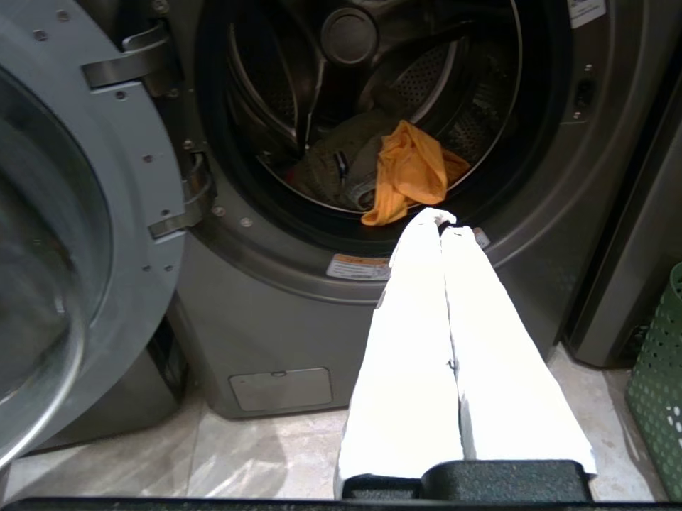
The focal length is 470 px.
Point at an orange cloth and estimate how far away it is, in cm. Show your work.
Pixel: (420, 167)
Edge pixels: (374, 225), (435, 140)
Size in the image = √((435 − 374)² + (225 − 140)²) = 105 px
True size ≈ 16.6 cm
Distance from the camera = focal length × true size / size in the image = 470 × 16.6 / 105 = 74.3 cm
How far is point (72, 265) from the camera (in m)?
0.42
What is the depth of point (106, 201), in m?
0.42
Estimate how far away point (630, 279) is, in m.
0.79
